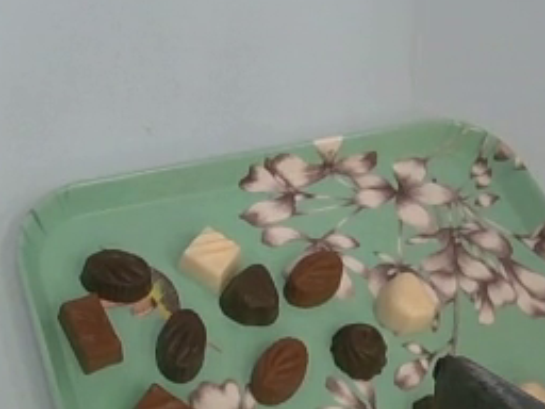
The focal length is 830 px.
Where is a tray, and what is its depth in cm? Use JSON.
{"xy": [422, 197], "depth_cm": 49.3}
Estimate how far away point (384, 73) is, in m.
0.553
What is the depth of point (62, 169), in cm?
46.5
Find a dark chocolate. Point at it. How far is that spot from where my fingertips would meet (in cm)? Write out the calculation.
Where the fingertips would meet: at (203, 378), depth ≈ 14.9 cm
Dark chocolate: at (86, 324), depth ≈ 39.8 cm
Forward = object depth − fingertip depth = 39.8 − 14.9 = 24.9 cm
Right of the fingertips ≈ -5.9 cm
Down from the fingertips ≈ 0.4 cm
Straight-line distance = √(forward² + right² + down²) = √(24.9² + (-5.9)² + 0.4²) = 25.6 cm
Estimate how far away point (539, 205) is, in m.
0.492
